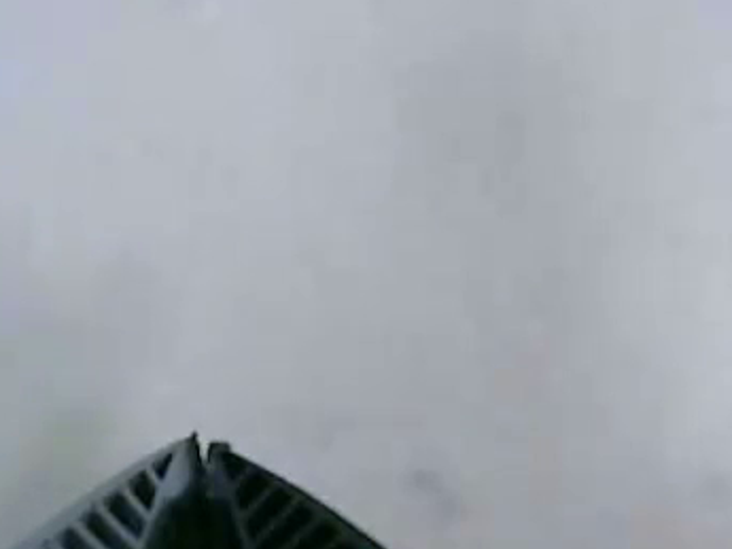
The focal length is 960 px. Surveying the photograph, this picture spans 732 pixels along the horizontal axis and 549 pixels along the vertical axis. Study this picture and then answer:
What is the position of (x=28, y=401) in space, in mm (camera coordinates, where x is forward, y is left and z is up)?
(138, 50, -19)

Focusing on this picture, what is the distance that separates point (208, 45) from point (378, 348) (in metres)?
0.06

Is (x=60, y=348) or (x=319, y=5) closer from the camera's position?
(x=60, y=348)

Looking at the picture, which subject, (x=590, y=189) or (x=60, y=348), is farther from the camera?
(x=590, y=189)

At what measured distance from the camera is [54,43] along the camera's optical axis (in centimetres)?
15.0

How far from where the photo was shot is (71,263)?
0.472 feet

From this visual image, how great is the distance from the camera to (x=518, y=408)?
15.8cm

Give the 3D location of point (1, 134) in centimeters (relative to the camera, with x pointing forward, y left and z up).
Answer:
(14.5, 5.7, 2.2)

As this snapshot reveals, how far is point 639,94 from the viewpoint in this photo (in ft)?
0.57

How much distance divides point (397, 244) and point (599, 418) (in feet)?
0.14

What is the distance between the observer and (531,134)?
0.17 meters

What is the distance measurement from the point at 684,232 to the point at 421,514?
0.217 ft

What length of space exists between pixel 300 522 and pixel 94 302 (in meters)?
0.06

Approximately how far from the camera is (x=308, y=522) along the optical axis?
0.10 meters

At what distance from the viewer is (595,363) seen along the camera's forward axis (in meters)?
0.16

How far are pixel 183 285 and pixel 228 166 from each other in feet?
0.07

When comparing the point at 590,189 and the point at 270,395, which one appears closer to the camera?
the point at 270,395

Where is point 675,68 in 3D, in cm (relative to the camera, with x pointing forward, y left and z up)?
(17.7, -5.3, 3.6)

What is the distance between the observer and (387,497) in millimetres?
150

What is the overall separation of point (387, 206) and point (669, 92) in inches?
2.18

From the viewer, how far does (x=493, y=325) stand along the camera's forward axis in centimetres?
16.0
